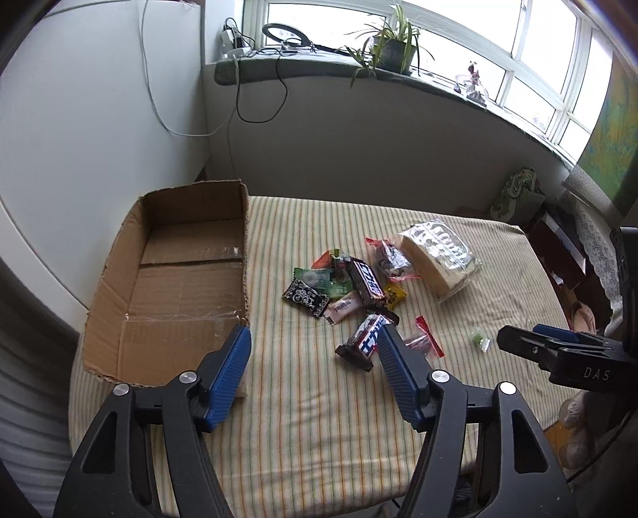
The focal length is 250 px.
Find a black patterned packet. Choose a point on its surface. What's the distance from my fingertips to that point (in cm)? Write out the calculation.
Where the fingertips would meet: at (313, 329), depth ≈ 13.1 cm
Black patterned packet: at (305, 297), depth ≈ 27.4 cm
Forward = object depth - fingertip depth = 27.4 - 13.1 = 14.3 cm
Right of the fingertips ≈ -0.9 cm
Down from the fingertips ≈ 0.1 cm
Straight-line distance = √(forward² + right² + down²) = √(14.3² + (-0.9)² + 0.1²) = 14.3 cm
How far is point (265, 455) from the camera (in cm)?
17.0
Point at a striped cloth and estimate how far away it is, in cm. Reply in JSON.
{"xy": [319, 418], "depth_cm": 19.9}
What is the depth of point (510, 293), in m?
0.316
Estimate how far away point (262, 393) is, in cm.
20.9
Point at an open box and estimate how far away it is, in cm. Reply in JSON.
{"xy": [191, 275], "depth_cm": 27.8}
